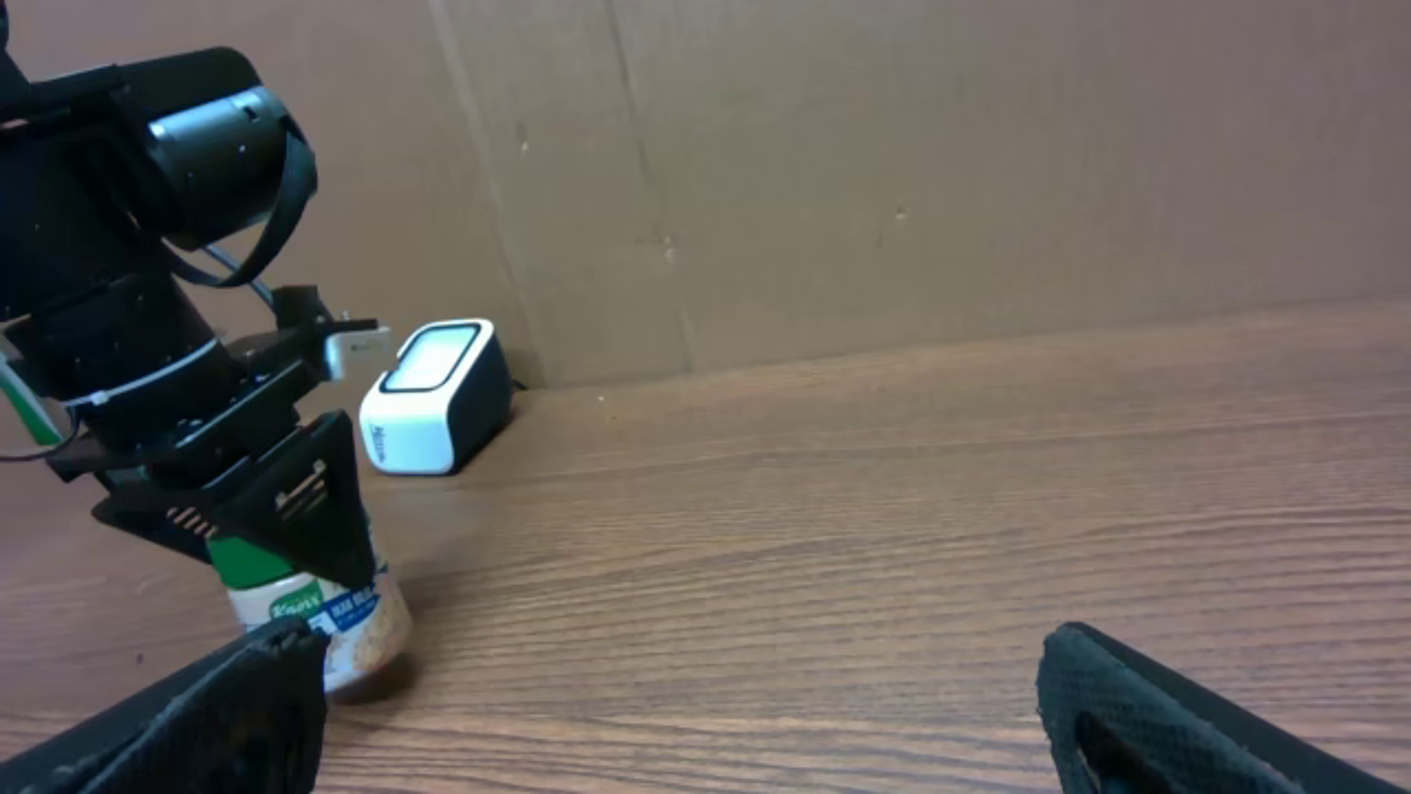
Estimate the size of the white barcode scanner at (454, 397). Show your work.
Actual size ~ 11.6 cm
Edge pixels: (364, 397), (510, 397)
Size in the image = 510 - 364 = 146 px
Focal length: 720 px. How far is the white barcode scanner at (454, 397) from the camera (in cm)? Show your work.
Depth = focal length * actual size / size in the image = 720 * 11.6 / 146 = 57.2 cm
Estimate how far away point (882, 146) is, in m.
0.548
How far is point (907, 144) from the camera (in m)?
0.544
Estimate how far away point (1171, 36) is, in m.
0.481
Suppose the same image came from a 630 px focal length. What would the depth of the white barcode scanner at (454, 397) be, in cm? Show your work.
Depth = focal length * actual size / size in the image = 630 * 11.6 / 146 = 50.1 cm
